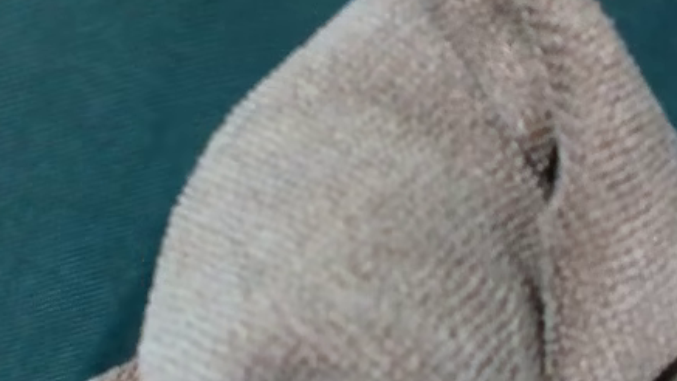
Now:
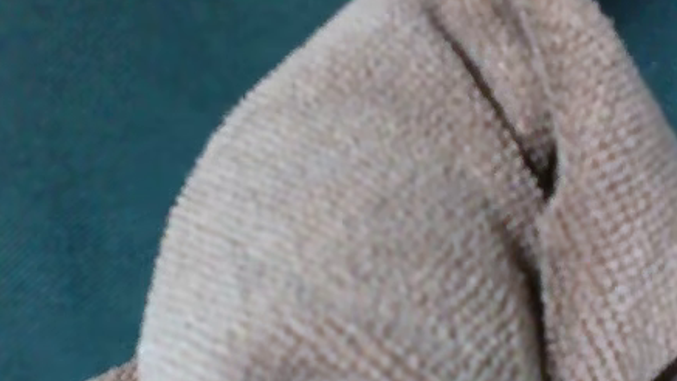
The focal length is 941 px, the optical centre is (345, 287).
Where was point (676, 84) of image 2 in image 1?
out of view
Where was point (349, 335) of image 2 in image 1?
moved
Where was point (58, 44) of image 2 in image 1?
out of view
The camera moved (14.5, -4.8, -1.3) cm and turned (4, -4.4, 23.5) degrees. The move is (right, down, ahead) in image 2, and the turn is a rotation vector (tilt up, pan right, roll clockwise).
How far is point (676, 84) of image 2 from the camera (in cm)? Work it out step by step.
Match in image 1: out of view, so can't triangulate
Estimated depth ~ 30.8 cm
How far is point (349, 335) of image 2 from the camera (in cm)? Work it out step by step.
Match in image 1: it moved, so can't triangulate
Estimated depth ~ 8.8 cm
